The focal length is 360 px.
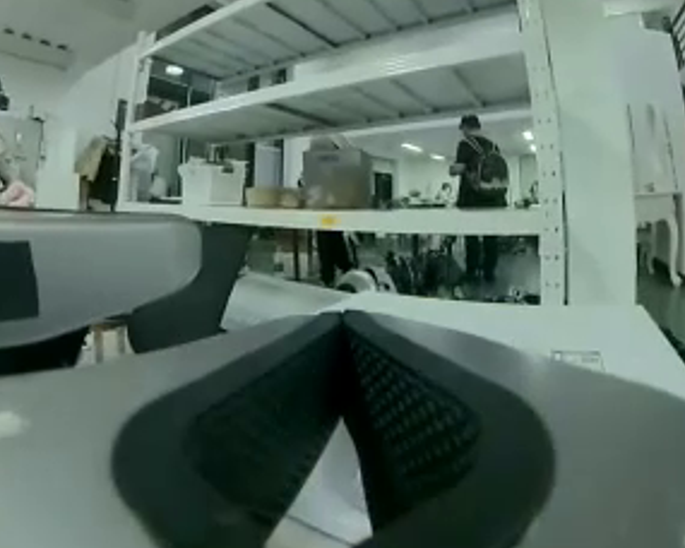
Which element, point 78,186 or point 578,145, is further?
point 78,186

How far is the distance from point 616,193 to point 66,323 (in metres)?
1.24

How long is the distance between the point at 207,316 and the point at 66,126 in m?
4.57

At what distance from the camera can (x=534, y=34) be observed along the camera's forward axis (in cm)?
62.8

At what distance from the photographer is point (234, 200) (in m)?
1.87

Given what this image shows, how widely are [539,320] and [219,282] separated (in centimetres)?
77.4

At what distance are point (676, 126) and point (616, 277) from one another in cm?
231.4

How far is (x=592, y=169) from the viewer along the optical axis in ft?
3.10

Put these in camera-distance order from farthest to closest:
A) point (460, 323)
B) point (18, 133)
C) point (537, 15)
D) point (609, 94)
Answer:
point (18, 133)
point (609, 94)
point (537, 15)
point (460, 323)

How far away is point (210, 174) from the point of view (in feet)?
5.88

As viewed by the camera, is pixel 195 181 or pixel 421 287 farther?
pixel 421 287

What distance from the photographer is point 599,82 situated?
2.866ft

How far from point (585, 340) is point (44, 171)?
5.24m

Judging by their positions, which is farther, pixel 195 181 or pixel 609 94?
pixel 195 181

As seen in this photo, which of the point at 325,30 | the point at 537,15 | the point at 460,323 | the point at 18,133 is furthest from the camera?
the point at 18,133

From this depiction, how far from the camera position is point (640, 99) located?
2.17 metres

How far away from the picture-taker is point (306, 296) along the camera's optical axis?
67.87 inches

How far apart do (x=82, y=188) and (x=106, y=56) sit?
1.66 metres

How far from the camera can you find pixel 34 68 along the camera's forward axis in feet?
10.62

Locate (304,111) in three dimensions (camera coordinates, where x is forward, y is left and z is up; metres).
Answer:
(1.346, 0.161, 0.636)

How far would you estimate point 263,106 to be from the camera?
3.945ft

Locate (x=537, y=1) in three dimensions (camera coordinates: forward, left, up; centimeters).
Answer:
(60.2, -46.1, 58.9)

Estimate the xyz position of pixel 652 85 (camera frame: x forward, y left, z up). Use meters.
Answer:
(2.076, -2.520, 1.286)
